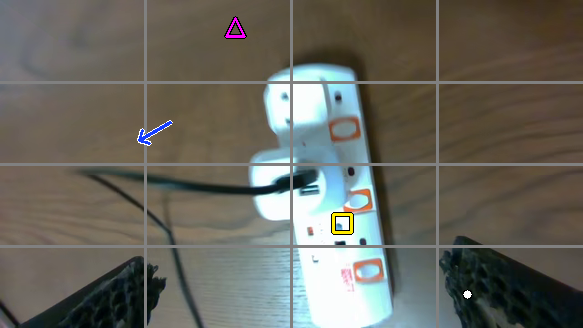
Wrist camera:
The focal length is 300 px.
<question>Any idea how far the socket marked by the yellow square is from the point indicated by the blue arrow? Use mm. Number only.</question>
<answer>238</answer>
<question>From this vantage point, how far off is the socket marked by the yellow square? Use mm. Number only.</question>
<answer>228</answer>
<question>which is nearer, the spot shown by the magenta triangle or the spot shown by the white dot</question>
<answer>spot shown by the white dot</answer>
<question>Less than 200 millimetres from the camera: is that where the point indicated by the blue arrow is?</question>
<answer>no</answer>
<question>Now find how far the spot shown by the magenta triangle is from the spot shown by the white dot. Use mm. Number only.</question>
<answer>262</answer>
